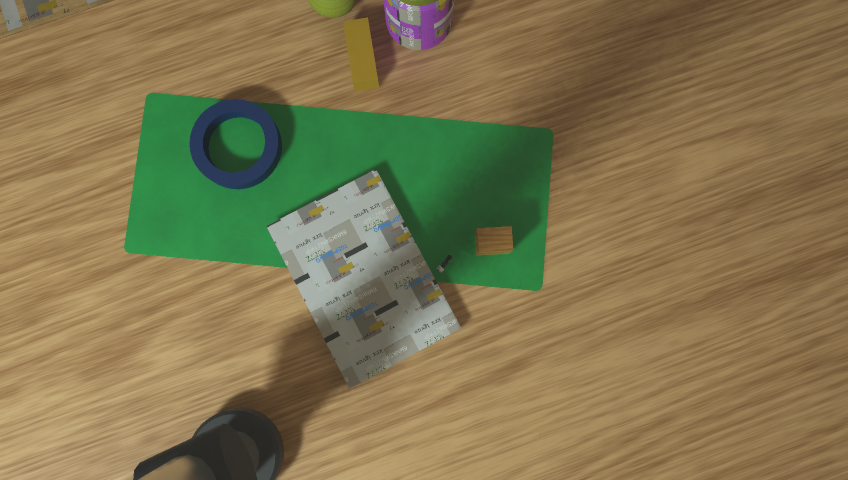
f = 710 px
Tell me the distance from the viewpoint to the book at pixel [363, 278]. (Unit: inches) Roughly is fine.
Answer: 34
Depth estimate for the spot at pixel [11, 206], please. (Unit: inches) Roughly is fine.
Answer: 35
distance camera the block at pixel [361, 54]
(Unit: inches) Roughly is fine.
Answer: 35
